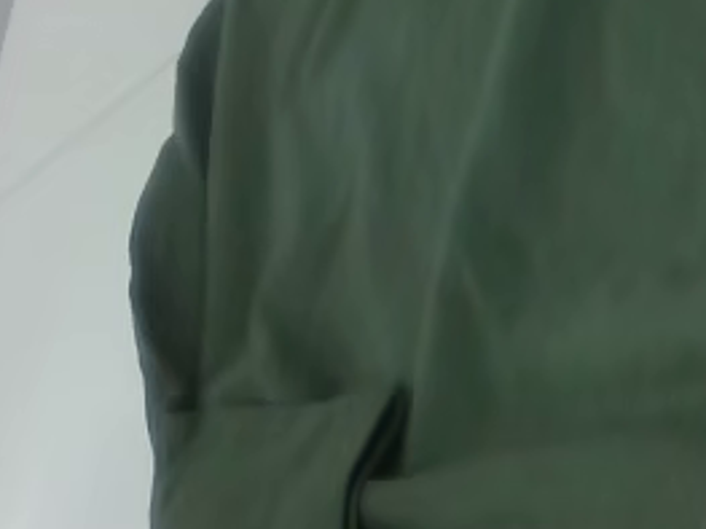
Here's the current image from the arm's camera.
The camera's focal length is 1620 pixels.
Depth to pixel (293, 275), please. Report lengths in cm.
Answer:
49.5 cm
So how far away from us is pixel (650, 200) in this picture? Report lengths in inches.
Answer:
13.8 in
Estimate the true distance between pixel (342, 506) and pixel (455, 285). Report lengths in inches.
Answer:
2.4 in
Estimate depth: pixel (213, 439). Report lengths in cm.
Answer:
48.2 cm
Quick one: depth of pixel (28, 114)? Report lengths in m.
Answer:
0.856 m
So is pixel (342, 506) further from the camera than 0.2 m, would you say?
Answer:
yes
